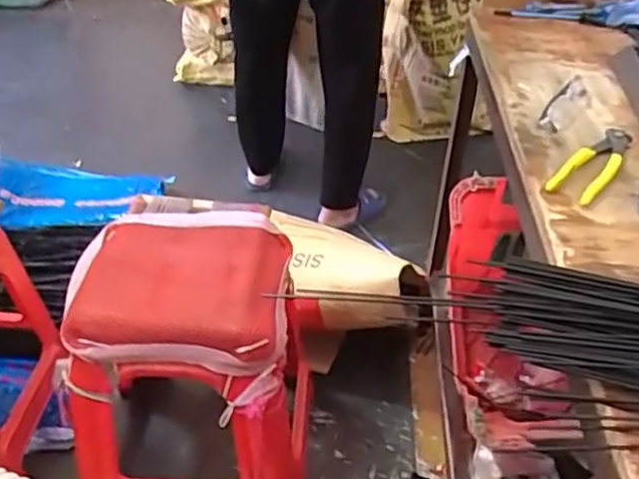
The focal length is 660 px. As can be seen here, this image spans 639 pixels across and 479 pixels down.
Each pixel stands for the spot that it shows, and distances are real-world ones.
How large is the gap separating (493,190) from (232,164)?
4.112 feet

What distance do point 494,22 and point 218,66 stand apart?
55.38 inches

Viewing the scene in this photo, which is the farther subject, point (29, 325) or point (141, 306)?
point (29, 325)

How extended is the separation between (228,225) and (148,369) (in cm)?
25.3

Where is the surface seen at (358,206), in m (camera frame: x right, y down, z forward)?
(0.108, -0.089, 1.829)

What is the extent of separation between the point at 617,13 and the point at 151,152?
1607mm

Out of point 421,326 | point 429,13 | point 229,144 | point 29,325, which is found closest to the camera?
point 29,325

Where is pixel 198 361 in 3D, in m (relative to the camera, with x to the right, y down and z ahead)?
(-0.165, 0.166, 0.902)

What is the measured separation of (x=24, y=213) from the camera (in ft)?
5.714

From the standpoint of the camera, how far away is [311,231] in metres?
1.403

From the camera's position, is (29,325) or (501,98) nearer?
(501,98)

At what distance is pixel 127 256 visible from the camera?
3.257ft

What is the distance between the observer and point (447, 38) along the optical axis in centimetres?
189.0

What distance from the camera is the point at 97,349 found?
89.3 cm

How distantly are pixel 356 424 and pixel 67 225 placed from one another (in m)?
0.904

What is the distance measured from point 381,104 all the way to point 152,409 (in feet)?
4.205

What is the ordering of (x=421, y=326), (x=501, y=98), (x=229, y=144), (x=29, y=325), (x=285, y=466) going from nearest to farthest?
(x=501, y=98)
(x=285, y=466)
(x=29, y=325)
(x=421, y=326)
(x=229, y=144)

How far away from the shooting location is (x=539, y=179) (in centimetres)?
70.2

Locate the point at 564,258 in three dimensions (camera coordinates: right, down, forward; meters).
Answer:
(0.224, 0.017, 0.605)

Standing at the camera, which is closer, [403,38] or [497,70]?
[497,70]

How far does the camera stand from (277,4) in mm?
1553

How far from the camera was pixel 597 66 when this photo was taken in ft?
3.026

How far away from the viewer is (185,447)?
1.279 metres
